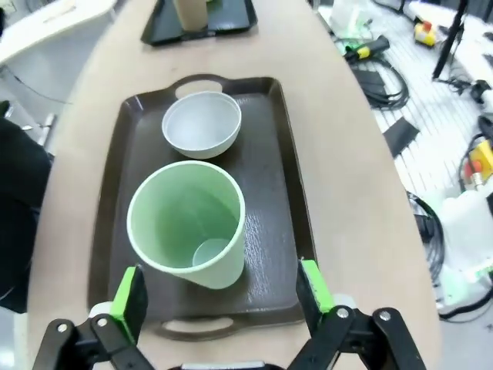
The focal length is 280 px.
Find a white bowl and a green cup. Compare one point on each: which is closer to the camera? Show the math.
White bowl: at (202, 124), depth ≈ 42.7 cm
Green cup: at (186, 223), depth ≈ 28.3 cm
Comparison: 28.3 < 42.7
Answer: green cup
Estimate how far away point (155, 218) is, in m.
0.232
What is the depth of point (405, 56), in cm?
74.2
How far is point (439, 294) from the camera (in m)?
0.393
